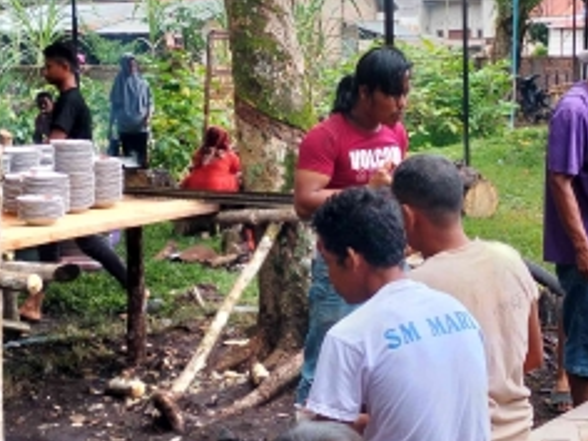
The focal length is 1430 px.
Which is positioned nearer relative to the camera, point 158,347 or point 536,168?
point 158,347

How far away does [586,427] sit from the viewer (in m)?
5.16

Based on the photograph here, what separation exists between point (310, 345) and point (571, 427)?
119cm

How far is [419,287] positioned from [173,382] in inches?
166

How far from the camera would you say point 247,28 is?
346 inches

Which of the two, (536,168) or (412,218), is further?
(536,168)

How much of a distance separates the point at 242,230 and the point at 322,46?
8.93 m

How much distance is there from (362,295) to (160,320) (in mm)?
5658

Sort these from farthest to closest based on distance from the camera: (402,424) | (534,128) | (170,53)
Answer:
(534,128) > (170,53) > (402,424)

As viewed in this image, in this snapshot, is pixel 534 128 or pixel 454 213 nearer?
pixel 454 213

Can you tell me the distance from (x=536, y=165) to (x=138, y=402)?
42.4ft

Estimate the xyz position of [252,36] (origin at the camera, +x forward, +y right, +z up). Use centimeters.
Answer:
(878, -25, 114)

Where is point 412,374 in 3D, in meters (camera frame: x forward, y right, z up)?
(3.46, 0.29, -0.37)

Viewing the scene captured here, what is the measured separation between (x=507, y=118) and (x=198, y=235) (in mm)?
14881

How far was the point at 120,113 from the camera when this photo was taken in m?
13.8

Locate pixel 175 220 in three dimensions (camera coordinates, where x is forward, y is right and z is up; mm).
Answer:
(7366, -611, 1)

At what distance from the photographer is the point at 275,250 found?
26.6 ft

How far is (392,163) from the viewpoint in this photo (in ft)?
19.5

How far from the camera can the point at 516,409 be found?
4283 millimetres

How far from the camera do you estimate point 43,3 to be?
777 inches

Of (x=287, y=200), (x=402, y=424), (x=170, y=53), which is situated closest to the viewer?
(x=402, y=424)

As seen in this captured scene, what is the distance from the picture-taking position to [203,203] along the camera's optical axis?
7.68m

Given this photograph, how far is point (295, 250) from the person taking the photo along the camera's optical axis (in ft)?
26.4
